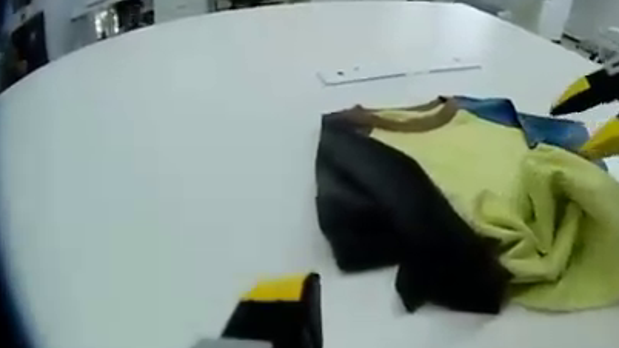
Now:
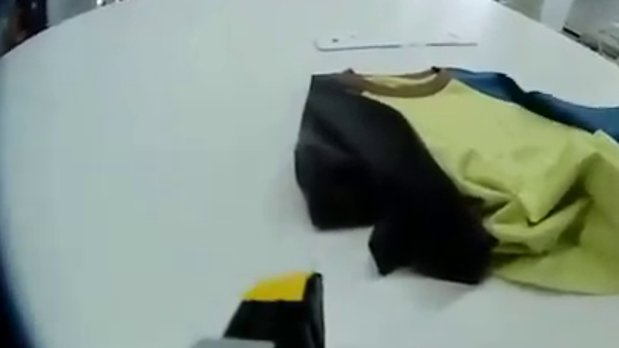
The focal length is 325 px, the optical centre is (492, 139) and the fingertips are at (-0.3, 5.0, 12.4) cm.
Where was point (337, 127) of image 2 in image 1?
[352, 171]
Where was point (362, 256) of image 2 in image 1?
[388, 295]
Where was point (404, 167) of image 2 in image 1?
[417, 205]
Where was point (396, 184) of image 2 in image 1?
[412, 222]
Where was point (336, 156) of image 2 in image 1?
[356, 203]
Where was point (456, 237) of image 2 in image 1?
[472, 270]
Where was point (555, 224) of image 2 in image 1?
[563, 249]
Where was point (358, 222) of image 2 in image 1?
[381, 263]
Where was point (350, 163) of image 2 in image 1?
[370, 210]
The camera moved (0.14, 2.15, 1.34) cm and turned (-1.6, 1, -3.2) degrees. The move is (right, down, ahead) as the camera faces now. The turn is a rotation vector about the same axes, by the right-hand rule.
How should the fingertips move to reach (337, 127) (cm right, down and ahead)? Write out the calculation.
In image 1: (352, 171)
Lens distortion: too large to triangulate
Depth by eye ≈ 21.5 cm
Right of the camera ≈ -11.1 cm
Down from the camera ≈ -0.9 cm
Offset = (right, down, depth) - fingertips = (-11.1, -0.9, 21.5) - (-0.3, 5.0, 12.4) = (-10.8, -5.9, 9.1) cm
Between the fingers? no
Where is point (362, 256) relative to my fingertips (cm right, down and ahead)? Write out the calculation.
In image 1: (388, 295)
Lens distortion: too large to triangulate
Depth by eye ≈ 18.0 cm
Right of the camera ≈ -8.0 cm
Down from the camera ≈ 7.2 cm
Offset = (right, down, depth) - fingertips = (-8.0, 7.2, 18.0) - (-0.3, 5.0, 12.4) = (-7.7, 2.2, 5.6) cm
Between the fingers? no
